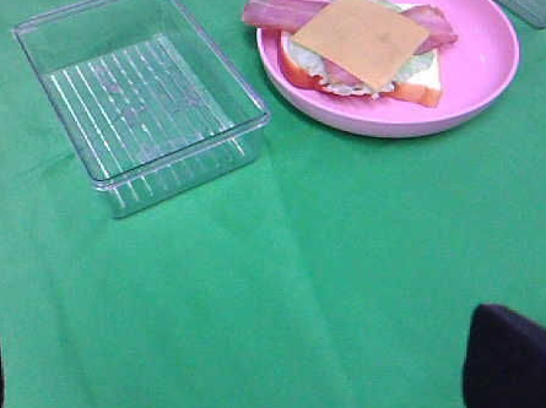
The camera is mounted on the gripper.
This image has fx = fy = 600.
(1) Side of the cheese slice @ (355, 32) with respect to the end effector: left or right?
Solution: Right.
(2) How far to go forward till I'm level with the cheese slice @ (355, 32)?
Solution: Approximately 40.3 cm.
